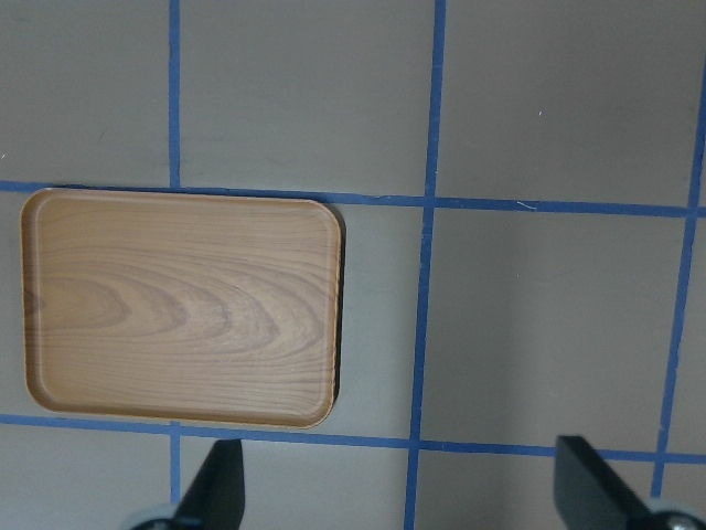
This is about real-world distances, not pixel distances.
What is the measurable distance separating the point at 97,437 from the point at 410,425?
0.322 metres

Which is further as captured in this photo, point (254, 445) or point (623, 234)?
point (254, 445)

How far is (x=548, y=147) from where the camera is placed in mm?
472

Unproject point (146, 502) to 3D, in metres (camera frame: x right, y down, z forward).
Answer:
(-0.219, 0.246, 0.533)

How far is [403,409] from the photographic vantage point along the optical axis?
50.9 cm

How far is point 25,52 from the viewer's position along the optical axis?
48.2cm

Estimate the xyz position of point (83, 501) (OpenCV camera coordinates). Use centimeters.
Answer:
(-28.7, 24.7, 53.7)

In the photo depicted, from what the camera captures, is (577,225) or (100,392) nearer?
(577,225)

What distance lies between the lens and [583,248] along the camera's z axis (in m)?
0.482

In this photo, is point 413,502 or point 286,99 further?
point 413,502

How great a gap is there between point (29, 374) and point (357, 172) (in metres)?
0.388

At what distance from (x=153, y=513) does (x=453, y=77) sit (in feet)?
1.741

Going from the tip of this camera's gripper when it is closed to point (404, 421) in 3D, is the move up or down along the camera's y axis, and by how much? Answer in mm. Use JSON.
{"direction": "down", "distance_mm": 96}

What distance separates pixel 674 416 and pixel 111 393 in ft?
1.834

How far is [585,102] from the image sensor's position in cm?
46.6

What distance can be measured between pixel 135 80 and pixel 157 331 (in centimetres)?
24.2

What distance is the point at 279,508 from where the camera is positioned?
1.730 feet

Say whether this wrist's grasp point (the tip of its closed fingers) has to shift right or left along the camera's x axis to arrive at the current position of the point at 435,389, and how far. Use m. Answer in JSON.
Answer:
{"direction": "right", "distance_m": 0.066}

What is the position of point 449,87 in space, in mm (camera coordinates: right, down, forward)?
(86, -165, 470)

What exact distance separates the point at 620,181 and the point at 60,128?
0.532 m

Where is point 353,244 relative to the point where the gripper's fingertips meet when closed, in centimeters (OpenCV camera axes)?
(-1.5, -7.9, 33.1)

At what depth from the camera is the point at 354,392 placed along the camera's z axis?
0.509 metres

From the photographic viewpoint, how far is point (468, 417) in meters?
0.507

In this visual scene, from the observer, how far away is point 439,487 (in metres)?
0.517

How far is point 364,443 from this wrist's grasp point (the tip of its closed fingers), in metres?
0.374
